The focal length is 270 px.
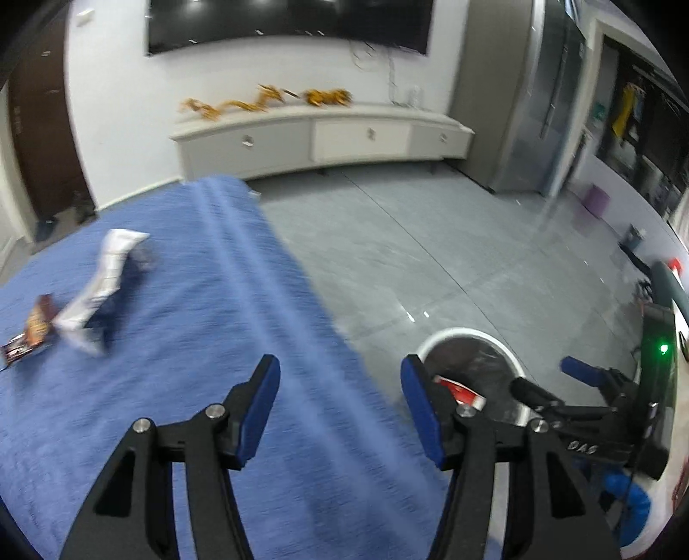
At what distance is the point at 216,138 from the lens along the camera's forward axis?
2.911 feet

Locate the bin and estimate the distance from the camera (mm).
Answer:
(470,334), 467 mm

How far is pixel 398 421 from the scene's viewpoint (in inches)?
6.58

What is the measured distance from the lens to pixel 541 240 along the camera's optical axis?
129.4cm

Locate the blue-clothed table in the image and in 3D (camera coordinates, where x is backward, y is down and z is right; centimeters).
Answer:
[181, 345], at (-18.2, 4.3, -12.8)

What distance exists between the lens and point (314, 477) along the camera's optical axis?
5.30 inches

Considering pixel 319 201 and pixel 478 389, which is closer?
pixel 478 389

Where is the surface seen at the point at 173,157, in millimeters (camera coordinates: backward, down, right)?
(-1065, -715, -889)

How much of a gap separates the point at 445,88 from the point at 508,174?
78.9 centimetres

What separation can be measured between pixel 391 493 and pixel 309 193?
131.7 cm

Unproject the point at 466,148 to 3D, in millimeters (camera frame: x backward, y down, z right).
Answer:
(-1554, -1034, 903)

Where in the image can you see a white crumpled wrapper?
(101, 287)

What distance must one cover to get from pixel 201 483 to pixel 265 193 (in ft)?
4.466

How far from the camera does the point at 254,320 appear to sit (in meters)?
0.206

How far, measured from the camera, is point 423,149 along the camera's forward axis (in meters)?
1.429

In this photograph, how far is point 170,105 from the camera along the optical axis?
850 mm

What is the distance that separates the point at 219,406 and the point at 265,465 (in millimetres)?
95

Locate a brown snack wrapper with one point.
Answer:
(32, 332)

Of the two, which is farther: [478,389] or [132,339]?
[478,389]

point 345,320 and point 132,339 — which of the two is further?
point 345,320

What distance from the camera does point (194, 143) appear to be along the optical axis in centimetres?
85.3
